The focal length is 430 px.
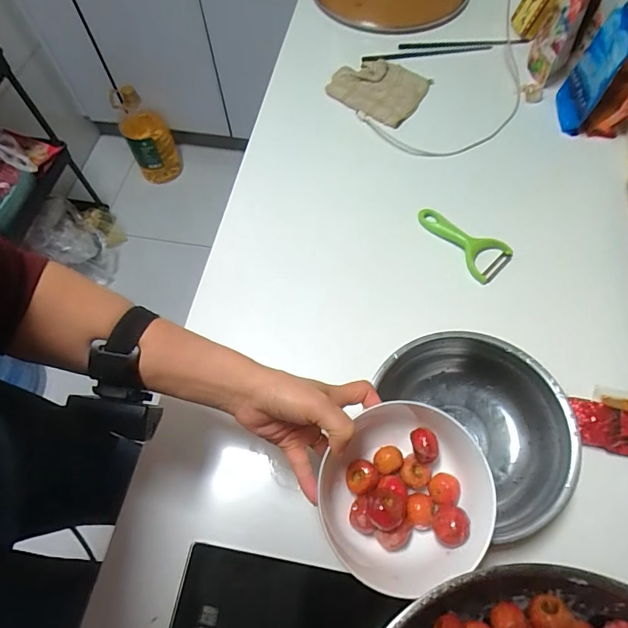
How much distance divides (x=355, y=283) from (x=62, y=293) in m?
0.806

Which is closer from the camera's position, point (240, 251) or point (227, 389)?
point (227, 389)

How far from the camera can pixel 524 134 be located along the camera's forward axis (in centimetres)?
69.6

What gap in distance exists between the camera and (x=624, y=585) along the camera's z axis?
293 mm

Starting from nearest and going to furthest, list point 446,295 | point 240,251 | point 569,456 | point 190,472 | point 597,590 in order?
1. point 597,590
2. point 569,456
3. point 190,472
4. point 446,295
5. point 240,251

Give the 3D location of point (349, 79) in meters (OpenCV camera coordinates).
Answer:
(0.060, -0.395, 0.721)

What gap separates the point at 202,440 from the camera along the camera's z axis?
48.5 cm

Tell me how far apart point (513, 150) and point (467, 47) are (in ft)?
0.751

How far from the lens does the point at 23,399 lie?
1.478ft

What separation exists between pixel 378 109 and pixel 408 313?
517mm

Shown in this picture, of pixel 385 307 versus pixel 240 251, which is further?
pixel 240 251

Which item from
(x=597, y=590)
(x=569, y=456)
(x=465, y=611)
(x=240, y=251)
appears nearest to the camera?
(x=597, y=590)

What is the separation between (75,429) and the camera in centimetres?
53.0

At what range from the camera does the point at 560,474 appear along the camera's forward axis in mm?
407

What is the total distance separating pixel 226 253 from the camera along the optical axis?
1322mm

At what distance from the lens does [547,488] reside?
1.344 feet

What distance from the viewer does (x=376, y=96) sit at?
718mm

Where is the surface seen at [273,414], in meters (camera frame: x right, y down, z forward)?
(-0.032, 0.080, 0.341)

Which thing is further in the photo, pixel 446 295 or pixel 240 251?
pixel 240 251

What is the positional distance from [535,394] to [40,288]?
46.8 centimetres

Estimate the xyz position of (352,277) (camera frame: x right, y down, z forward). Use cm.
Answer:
(9.4, -9.1, 105.8)

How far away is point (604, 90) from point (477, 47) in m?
0.270

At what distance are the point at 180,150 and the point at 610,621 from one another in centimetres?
182.2
